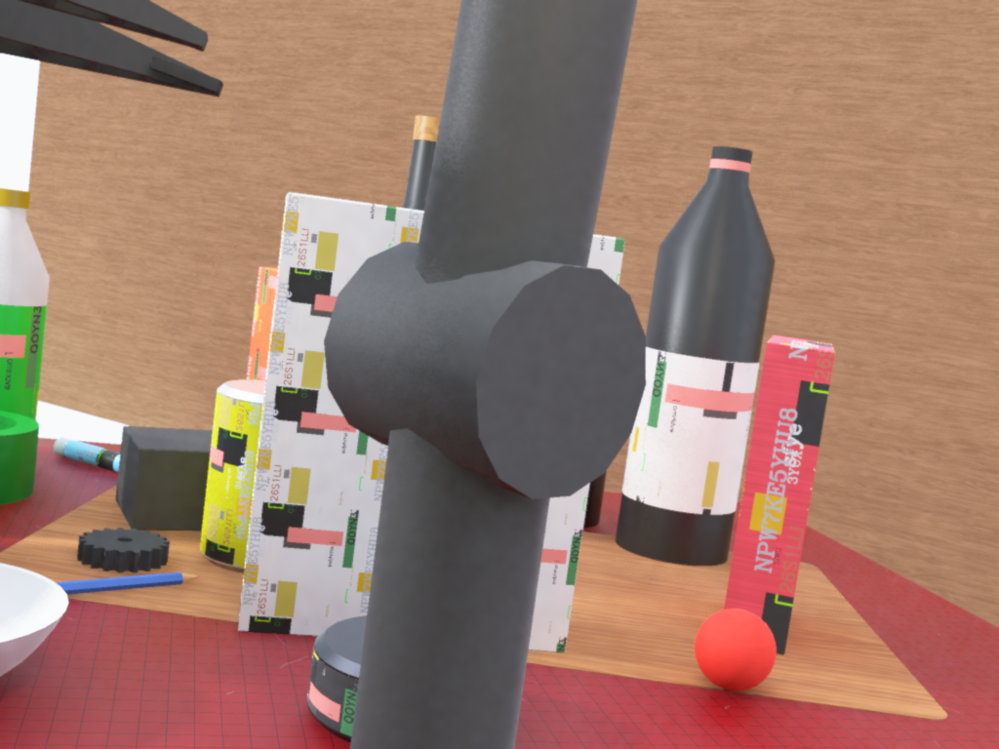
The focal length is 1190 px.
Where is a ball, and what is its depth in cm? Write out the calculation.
Location: (735, 650)
Edge pixels: (695, 649), (776, 649)
Size in pixels = 776 − 695 = 81 px
True size ≈ 4.2 cm
Distance from the camera = focal length × true size / size in pixels = 1190 × 4.2 / 81 = 61.7 cm
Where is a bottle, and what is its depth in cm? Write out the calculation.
Location: (699, 374)
Edge pixels: (669, 562), (733, 147)
Size in pixels = √((733 − 669)² + (562 − 147)²) = 420 px
True size ≈ 31.2 cm
Distance from the camera = focal length × true size / size in pixels = 1190 × 31.2 / 420 = 88.4 cm
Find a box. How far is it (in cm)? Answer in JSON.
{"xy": [163, 477], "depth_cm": 78.3}
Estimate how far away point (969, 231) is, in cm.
363.6
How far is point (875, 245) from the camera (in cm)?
377.7
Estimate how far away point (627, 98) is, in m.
4.189
